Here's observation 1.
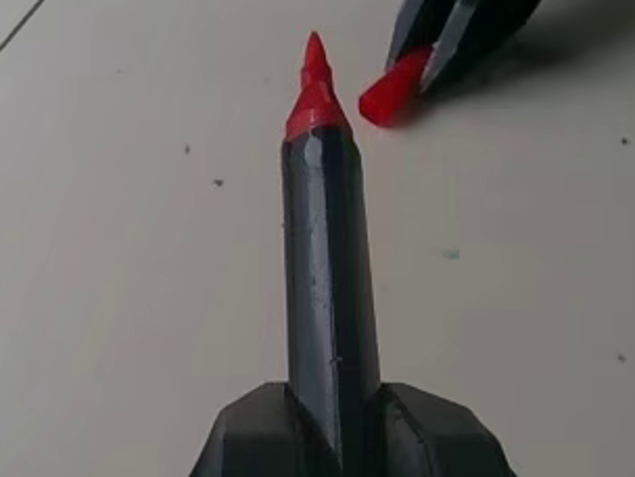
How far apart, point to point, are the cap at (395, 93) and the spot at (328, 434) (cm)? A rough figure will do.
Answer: Approx. 19 cm
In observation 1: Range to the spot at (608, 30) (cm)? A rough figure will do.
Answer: Approx. 28 cm
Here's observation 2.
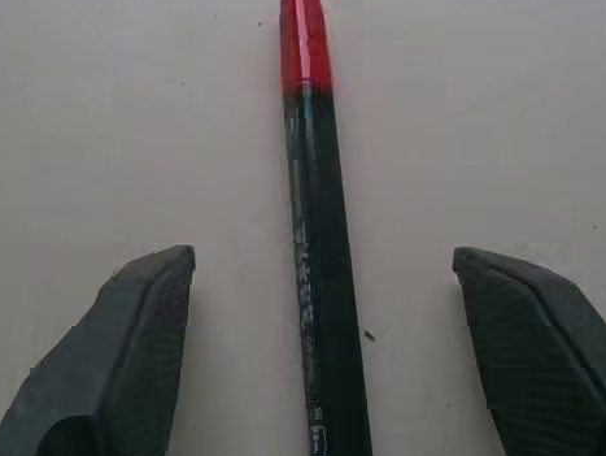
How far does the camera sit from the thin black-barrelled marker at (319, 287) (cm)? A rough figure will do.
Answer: Approx. 10 cm
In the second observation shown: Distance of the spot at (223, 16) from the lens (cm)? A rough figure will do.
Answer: Approx. 13 cm
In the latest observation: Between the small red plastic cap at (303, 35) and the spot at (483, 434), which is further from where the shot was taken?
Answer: The small red plastic cap at (303, 35)
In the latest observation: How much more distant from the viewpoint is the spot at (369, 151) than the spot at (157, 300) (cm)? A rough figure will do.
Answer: Approx. 4 cm
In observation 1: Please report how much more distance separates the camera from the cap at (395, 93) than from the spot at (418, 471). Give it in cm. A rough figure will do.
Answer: Approx. 19 cm
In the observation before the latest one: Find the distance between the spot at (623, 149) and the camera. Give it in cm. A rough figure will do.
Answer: Approx. 24 cm
